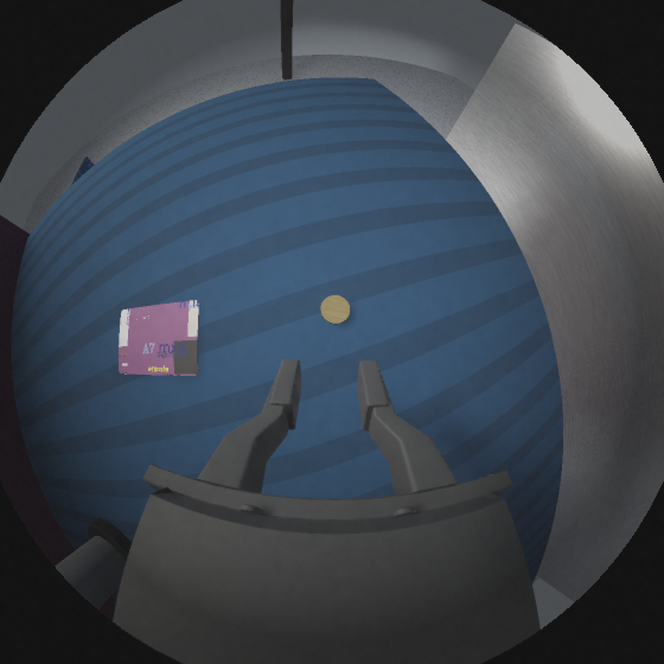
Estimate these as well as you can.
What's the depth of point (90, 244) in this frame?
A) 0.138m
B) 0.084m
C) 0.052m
A
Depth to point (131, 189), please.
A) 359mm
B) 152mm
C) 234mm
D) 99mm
B
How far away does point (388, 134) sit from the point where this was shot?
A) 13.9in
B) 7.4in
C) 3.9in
B
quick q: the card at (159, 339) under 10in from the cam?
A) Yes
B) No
A
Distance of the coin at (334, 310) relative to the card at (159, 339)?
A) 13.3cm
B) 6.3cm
A
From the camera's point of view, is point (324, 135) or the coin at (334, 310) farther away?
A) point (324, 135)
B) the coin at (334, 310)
A
